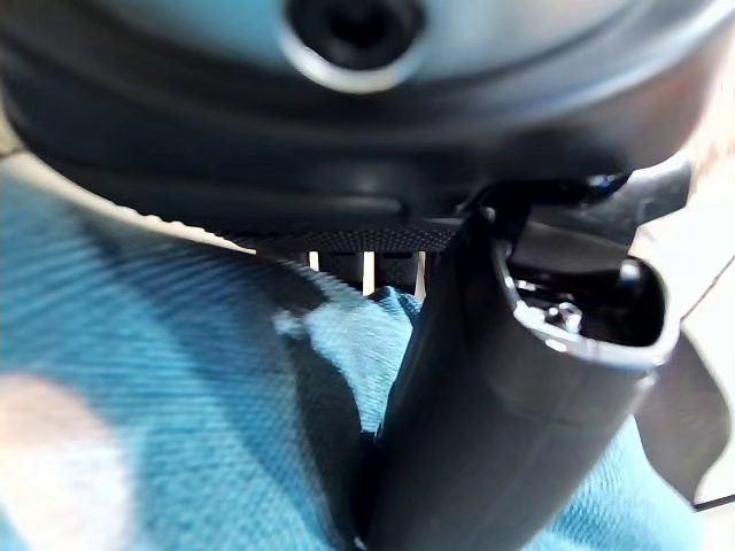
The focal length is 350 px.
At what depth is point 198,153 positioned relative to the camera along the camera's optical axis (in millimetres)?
55

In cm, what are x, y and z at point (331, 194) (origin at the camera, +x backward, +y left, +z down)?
(-6.2, 0.9, -1.7)

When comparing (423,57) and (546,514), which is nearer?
(423,57)

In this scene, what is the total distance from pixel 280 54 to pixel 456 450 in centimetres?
7.0

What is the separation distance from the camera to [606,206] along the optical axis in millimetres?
62

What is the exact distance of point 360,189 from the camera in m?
0.061

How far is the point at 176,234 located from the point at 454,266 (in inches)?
2.41

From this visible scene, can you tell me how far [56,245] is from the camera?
6.2 cm

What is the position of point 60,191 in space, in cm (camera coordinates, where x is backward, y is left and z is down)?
(-6.7, 6.2, -1.9)

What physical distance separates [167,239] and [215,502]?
53 millimetres

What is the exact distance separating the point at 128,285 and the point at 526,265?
0.076 meters

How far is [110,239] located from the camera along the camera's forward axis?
0.226 feet

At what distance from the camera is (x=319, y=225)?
70mm

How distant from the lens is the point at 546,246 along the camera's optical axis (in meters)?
0.064

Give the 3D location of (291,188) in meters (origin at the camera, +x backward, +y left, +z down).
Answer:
(-0.061, 0.016, -0.017)

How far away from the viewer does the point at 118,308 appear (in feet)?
0.208

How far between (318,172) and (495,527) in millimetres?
76

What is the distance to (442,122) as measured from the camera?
50 mm

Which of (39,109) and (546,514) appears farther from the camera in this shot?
(546,514)

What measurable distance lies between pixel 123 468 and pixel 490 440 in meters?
0.059
